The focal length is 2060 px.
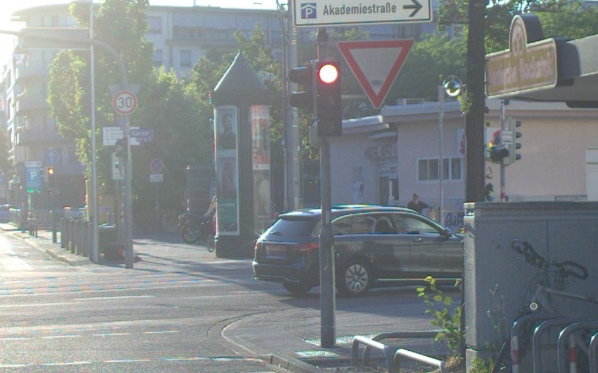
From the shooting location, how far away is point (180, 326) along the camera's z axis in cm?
2640

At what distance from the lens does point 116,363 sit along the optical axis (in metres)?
20.6

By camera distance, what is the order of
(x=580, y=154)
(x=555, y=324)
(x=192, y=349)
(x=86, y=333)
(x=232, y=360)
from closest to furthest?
(x=555, y=324), (x=232, y=360), (x=192, y=349), (x=86, y=333), (x=580, y=154)

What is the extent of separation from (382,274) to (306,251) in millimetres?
1500

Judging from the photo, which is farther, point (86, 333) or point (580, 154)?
point (580, 154)

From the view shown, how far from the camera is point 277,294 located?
33.9 meters

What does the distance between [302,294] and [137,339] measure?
9.77 meters

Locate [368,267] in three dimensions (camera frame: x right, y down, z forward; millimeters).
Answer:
(1117, 1283, 32964)

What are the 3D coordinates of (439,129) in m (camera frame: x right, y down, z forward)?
(3.96, -1.61, 58.35)

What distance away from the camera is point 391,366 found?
19209 millimetres

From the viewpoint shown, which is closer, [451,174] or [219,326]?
[219,326]

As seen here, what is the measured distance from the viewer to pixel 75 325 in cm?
2667

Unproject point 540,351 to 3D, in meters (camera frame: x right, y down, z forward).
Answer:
(1.73, 1.18, 14.74)

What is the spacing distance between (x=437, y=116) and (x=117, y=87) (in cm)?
921

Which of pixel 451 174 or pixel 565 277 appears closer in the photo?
pixel 565 277

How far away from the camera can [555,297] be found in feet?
49.3

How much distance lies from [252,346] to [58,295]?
36.0 ft

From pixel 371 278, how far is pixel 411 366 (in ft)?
50.2

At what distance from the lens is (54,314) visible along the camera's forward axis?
29133mm

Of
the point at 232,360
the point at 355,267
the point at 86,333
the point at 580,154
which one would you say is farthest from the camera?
the point at 580,154

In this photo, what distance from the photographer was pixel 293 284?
107 ft

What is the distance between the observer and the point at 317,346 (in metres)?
22.7

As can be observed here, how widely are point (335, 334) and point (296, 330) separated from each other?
1047 mm
